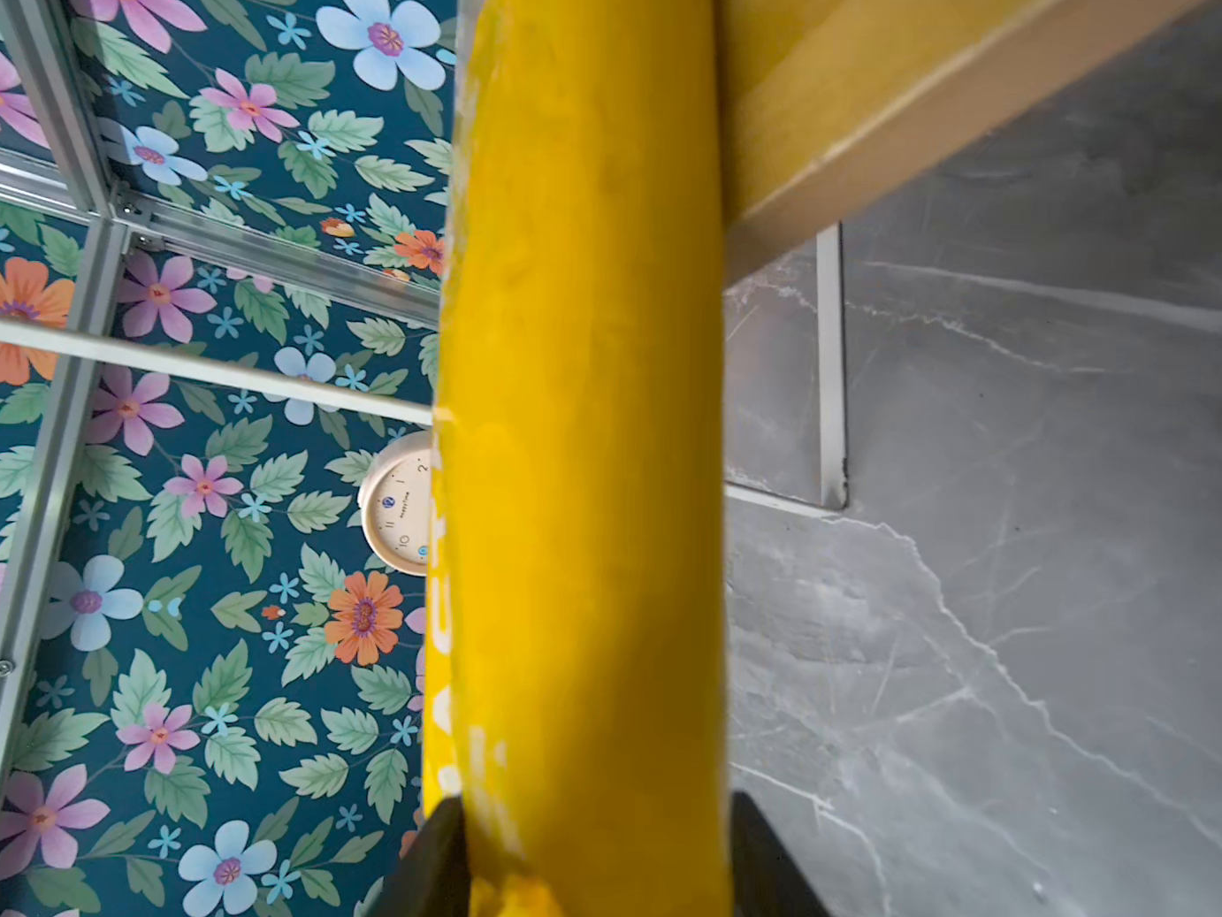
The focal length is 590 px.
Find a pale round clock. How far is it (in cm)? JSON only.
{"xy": [393, 497], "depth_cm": 52.3}
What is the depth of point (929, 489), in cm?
21.8
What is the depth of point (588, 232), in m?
0.067
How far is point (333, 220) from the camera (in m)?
0.646
